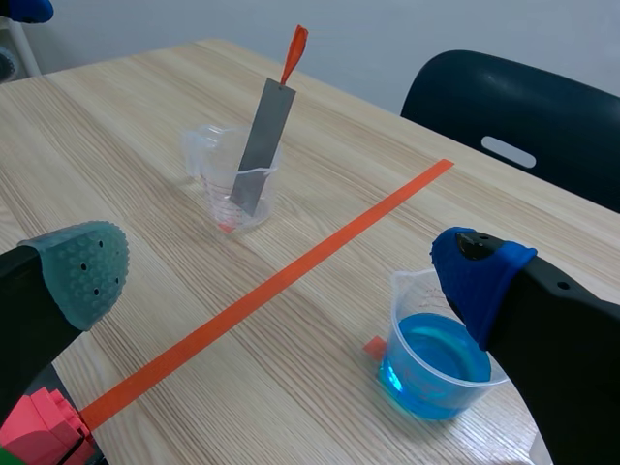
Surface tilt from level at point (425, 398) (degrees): 89
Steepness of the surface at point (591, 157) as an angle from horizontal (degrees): 78
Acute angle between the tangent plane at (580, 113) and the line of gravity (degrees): 31
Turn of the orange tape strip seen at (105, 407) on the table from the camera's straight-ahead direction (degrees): 42
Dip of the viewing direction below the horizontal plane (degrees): 44
